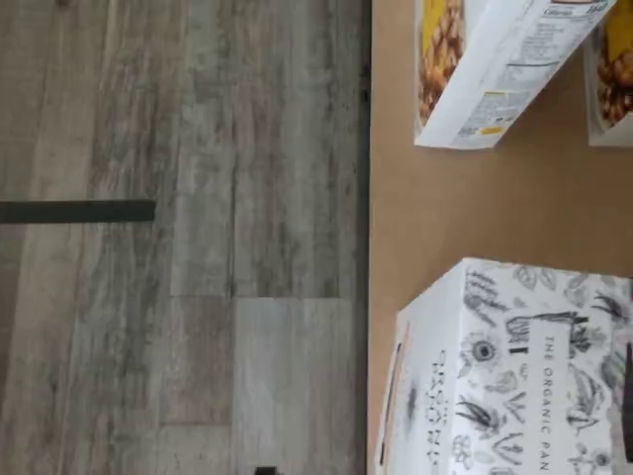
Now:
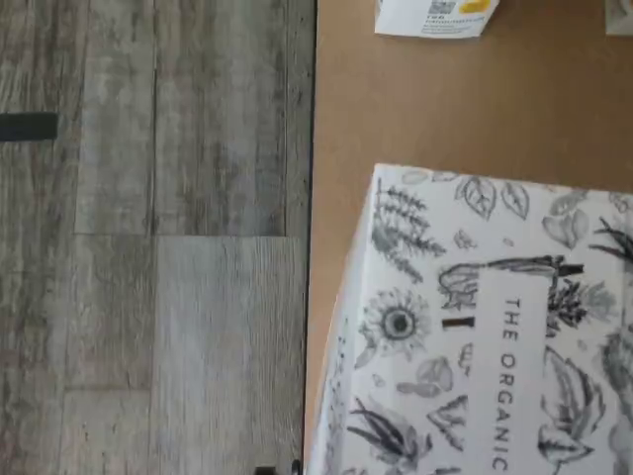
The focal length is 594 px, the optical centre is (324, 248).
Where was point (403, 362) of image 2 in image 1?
[487, 373]
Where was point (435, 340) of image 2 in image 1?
[505, 361]
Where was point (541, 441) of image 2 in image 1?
[568, 416]
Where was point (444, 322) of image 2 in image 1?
[510, 350]
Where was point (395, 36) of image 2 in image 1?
[430, 147]
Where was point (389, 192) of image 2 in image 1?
[473, 274]
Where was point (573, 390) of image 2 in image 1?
[585, 388]
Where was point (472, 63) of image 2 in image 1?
[488, 168]
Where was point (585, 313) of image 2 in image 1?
[590, 344]
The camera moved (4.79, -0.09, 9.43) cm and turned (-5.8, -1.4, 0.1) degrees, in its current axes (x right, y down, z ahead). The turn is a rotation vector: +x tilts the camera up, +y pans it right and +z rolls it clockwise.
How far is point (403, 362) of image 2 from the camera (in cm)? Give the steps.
Match in image 1: (487, 373)
Lens distortion: small
With the camera's turn undone = (487, 373) rotated by (5.8, 1.4, -0.1) degrees = (500, 312)
Parallax in x = 500 − 403 = 97 px
Pixels from centre = 500 − 324 = 176 px
Depth = (focal length × move right − pixels from centre × move ahead) / parallax = (594 × 4.79 − 176 × 9.43) / 97 = (2845.26 − 1659.68) / 97 = 1185.58 / 97 = 12.2 cm
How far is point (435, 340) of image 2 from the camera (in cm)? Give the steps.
Match in image 1: (505, 361)
Lens distortion: small
With the camera's turn undone = (505, 361) rotated by (5.8, 1.4, -0.1) degrees = (518, 300)
Parallax in x = 518 − 435 = 83 px
Pixels from centre = 518 − 324 = 194 px
Depth = (focal length × move right − pixels from centre × move ahead) / parallax = (594 × 4.79 − 194 × 9.43) / 83 = (2845.26 − 1829.42) / 83 = 1015.84 / 83 = 12.2 cm
